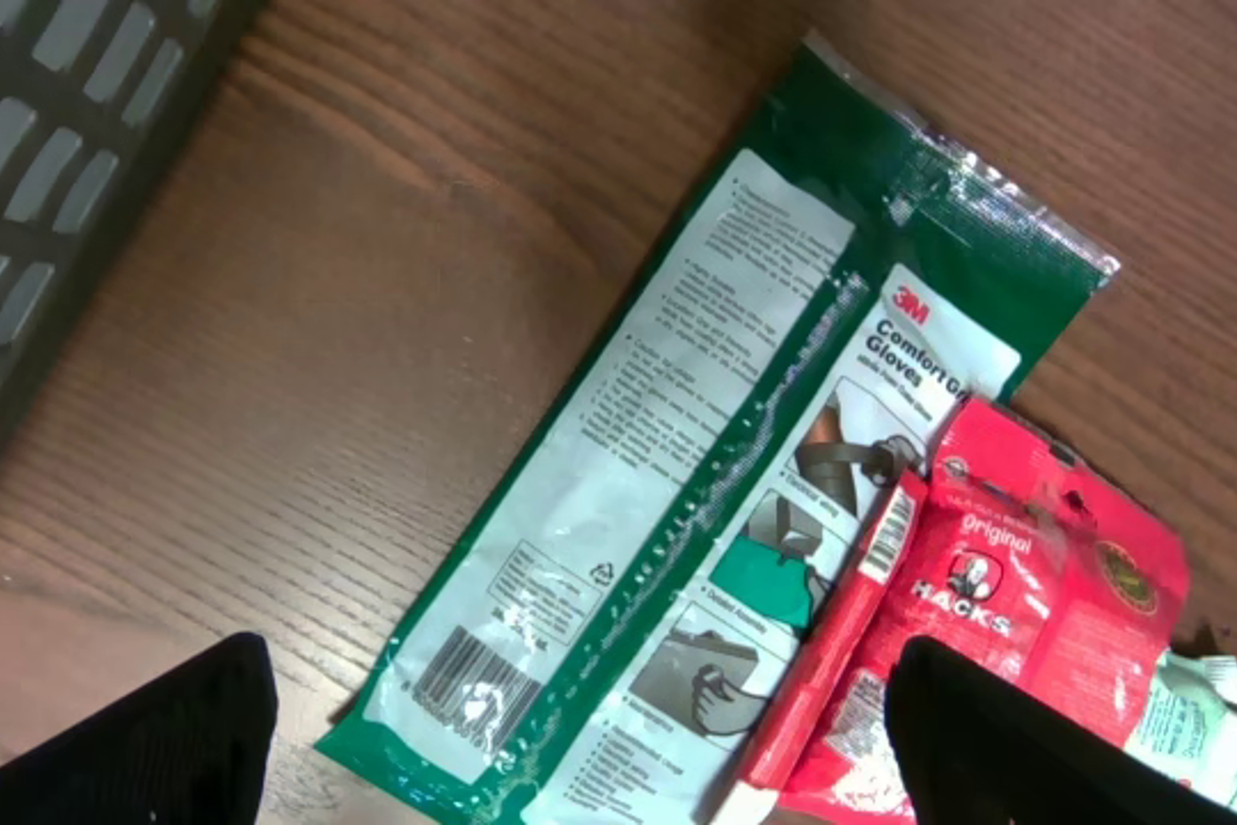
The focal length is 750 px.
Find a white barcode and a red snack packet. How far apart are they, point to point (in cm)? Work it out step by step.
White barcode: at (475, 690), depth ≈ 25.9 cm
Red snack packet: at (1041, 576), depth ≈ 24.8 cm
Difference in the image plane ≈ 19.6 cm
Depth difference = 25.9 − 24.8 = 1.1 cm
Straight-line distance = √(difference in the image plane² + depth difference²) = √(19.6² + 1.1²) = 19.6 cm
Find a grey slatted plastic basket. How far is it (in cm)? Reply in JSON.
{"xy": [17, 101], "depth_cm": 16.0}
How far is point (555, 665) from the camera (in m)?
0.26
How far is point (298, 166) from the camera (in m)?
0.26
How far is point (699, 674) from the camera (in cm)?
26.0
